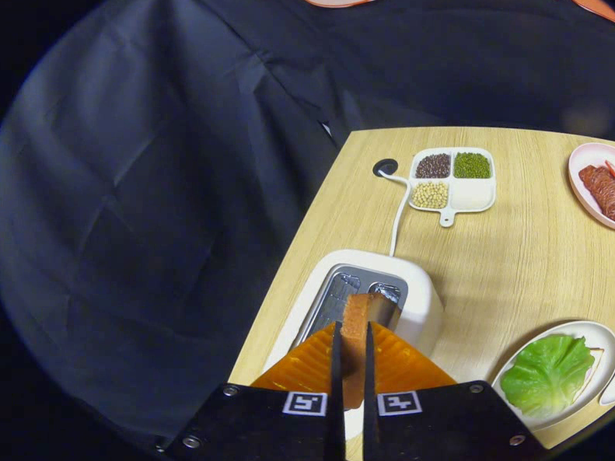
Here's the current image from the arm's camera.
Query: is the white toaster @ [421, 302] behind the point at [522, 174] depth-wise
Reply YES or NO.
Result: NO
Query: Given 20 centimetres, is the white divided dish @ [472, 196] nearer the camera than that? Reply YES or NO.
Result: NO
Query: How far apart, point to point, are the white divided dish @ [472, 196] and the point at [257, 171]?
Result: 72.3 centimetres
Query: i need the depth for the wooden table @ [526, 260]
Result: 26.2 centimetres
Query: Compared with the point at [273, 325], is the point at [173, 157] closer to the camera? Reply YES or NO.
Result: NO
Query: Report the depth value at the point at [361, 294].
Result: 15.6 centimetres
